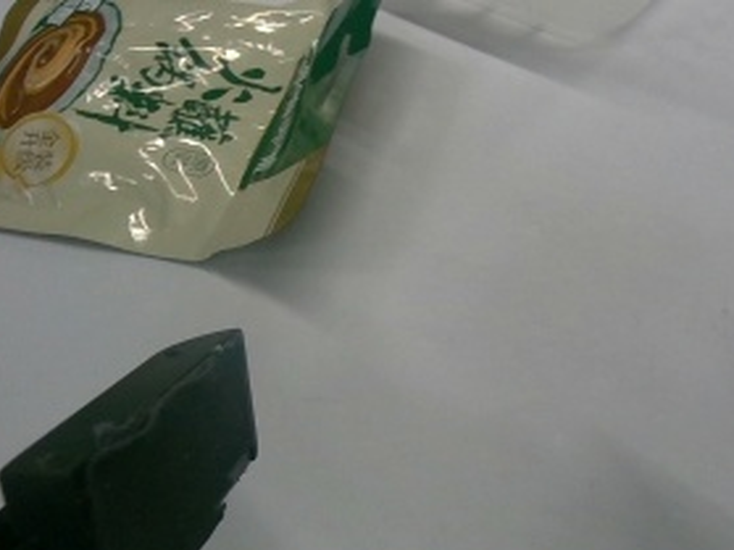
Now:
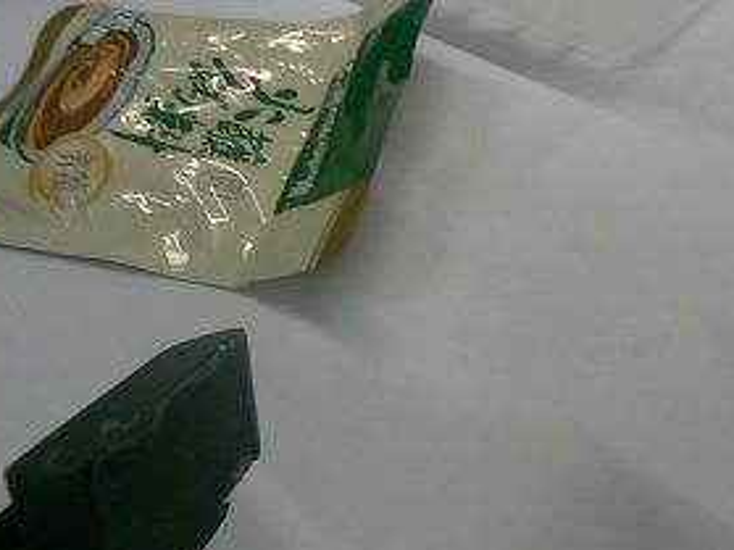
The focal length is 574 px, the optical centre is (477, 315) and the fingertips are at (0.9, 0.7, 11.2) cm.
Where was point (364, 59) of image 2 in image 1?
[327, 36]
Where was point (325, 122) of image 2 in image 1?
[290, 99]
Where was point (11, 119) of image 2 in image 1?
out of view
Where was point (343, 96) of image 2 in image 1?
[307, 72]
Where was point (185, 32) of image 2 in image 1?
[152, 13]
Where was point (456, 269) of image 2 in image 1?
[418, 242]
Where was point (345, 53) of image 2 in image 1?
[313, 33]
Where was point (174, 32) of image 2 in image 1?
[142, 13]
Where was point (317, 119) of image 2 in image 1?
[283, 98]
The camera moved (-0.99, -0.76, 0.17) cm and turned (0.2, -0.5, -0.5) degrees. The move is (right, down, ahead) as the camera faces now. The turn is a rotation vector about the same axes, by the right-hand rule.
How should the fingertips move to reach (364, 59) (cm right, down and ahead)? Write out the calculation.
In image 1: (327, 36)
Lens distortion: small
With the camera's turn undone = (327, 36) rotated by (-0.2, 0.5, 0.5) degrees = (335, 38)
Shift in x = 335 - 364 = -29 px
Pixels from centre = 335 - 477 = -142 px
Depth = (focal length * move right - pixels from centre * move ahead) / shift = (574 * (-0.99) - (-142) * 0.17) / (-29) = (-568.26 - (-24.14)) / (-29) = -544.12 / (-29) = 18.8 cm
Right of the camera = (x - centre x) * depth / focal length = (364 - 477) * 18.8 / 574 = -3.7 cm
Down from the camera = (y - centre y) * depth / focal length = (59 - 315) * 18.8 / 574 = -8.4 cm
From the fingertips = (right, down, depth) - fingertips = (-3.7, -8.4, 18.8) - (0.9, 0.7, 11.2) = (-4.6, -9.1, 7.6) cm
Between the fingers? no
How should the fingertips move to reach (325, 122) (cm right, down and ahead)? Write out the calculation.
In image 1: (290, 99)
Lens distortion: small
With the camera's turn undone = (290, 99) rotated by (-0.2, 0.5, 0.5) degrees = (298, 100)
Shift in x = 298 - 325 = -27 px
Pixels from centre = 298 - 477 = -179 px
Depth = (focal length * move right - pixels from centre * move ahead) / shift = (574 * (-0.99) - (-179) * 0.17) / (-27) = (-568.26 - (-30.43)) / (-27) = -537.83 / (-27) = 19.9 cm
Right of the camera = (x - centre x) * depth / focal length = (325 - 477) * 19.9 / 574 = -5.3 cm
Down from the camera = (y - centre y) * depth / focal length = (122 - 315) * 19.9 / 574 = -6.7 cm
From the fingertips = (right, down, depth) - fingertips = (-5.3, -6.7, 19.9) - (0.9, 0.7, 11.2) = (-6.2, -7.4, 8.7) cm
Between the fingers? no
